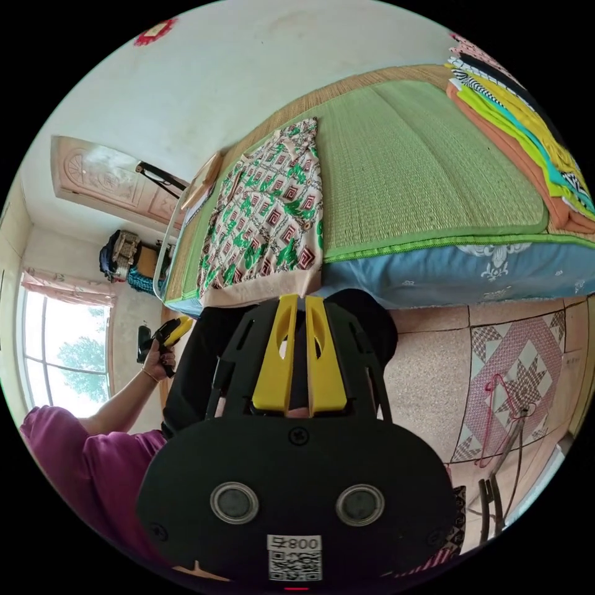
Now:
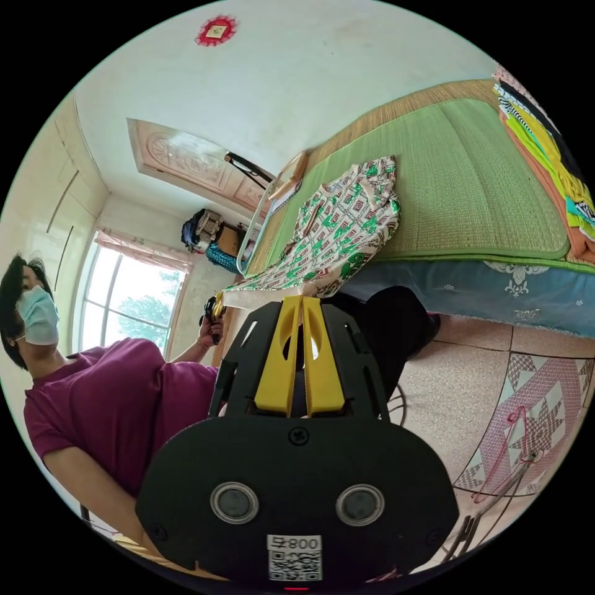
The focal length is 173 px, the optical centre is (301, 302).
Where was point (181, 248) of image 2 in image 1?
[101, 279]
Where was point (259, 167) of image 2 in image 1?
[171, 175]
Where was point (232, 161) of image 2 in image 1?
[143, 171]
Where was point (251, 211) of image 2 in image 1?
[166, 224]
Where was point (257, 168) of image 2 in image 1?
[169, 176]
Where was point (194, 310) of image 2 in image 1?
[127, 347]
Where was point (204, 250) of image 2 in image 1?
[125, 277]
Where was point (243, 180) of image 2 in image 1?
[157, 192]
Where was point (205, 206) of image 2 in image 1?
[120, 227]
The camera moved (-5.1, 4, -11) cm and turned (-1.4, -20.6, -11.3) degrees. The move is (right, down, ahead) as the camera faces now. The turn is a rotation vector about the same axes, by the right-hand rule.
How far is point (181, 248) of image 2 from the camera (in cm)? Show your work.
Same point in image 1: (101, 279)
Lens distortion: too large to triangulate
Estimated depth ≈ 271.8 cm
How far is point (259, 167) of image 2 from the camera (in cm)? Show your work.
Same point in image 1: (171, 175)
Lens distortion: too large to triangulate
Estimated depth ≈ 133.9 cm
